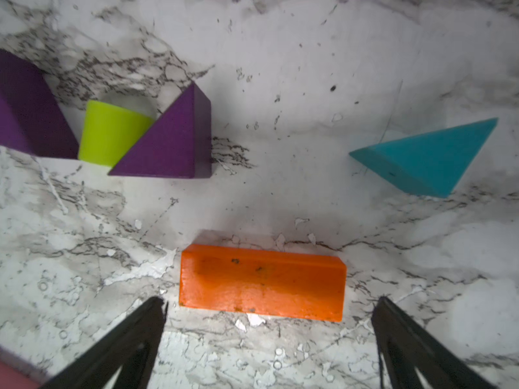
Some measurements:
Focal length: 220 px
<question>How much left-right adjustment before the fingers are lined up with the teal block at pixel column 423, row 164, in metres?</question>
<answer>Around 0.068m right.</answer>
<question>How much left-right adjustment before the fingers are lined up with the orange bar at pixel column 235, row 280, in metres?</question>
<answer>Around 0.020m left.</answer>
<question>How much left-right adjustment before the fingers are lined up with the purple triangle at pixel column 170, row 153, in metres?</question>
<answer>Around 0.048m left.</answer>
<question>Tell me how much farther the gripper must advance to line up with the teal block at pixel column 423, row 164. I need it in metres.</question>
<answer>0.032m in the pointing direction.</answer>
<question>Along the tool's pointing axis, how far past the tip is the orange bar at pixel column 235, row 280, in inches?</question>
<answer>About 0.9in, forward only.</answer>
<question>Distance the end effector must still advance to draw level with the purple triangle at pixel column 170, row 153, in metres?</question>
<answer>About 0.035m.</answer>
